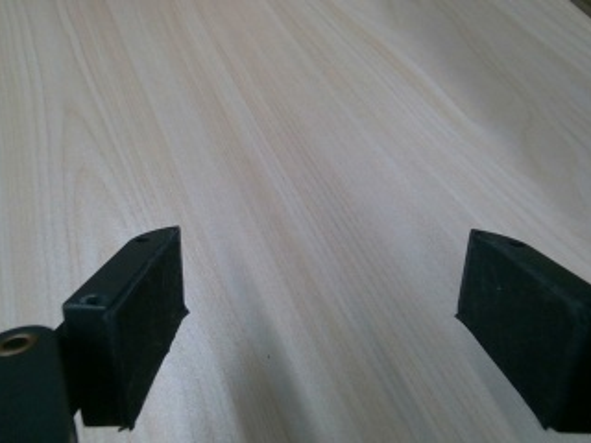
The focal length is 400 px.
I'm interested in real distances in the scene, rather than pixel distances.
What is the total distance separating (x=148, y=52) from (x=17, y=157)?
0.084 m

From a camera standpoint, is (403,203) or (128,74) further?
(128,74)

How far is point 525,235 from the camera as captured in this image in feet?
0.485

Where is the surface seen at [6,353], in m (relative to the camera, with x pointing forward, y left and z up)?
(0.059, 0.044, -0.020)

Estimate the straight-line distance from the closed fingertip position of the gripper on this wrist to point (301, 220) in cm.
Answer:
4.3

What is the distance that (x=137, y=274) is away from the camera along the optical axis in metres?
0.075

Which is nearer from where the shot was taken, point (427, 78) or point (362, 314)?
point (362, 314)

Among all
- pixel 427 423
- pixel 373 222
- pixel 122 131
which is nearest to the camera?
pixel 427 423

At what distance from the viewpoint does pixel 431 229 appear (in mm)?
150

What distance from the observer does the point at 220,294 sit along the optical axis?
141 mm

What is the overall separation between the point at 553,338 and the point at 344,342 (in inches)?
2.96

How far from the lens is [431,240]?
5.85 inches

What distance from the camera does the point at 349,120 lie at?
0.586ft

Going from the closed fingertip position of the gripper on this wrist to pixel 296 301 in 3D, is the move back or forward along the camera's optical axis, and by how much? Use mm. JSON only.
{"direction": "forward", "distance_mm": 27}

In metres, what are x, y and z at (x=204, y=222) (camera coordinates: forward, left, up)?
(0.156, 0.036, 0.000)

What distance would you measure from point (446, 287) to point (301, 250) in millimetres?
52

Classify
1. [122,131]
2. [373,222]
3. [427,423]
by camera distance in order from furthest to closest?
[122,131] > [373,222] > [427,423]

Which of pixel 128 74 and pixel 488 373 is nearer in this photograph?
pixel 488 373

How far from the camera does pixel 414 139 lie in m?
0.172

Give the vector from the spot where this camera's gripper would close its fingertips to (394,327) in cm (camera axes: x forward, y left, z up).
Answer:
(2.1, -2.7, -2.9)

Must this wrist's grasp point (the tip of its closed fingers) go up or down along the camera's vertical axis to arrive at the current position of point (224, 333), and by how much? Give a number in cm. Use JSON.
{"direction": "down", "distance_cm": 3.1}

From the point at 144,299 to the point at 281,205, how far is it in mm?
88

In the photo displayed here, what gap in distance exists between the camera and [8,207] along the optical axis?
0.164 m

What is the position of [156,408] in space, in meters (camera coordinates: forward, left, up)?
(0.124, 0.044, -0.059)

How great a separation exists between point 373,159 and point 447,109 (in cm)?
4.4

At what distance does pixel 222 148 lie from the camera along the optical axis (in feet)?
0.571
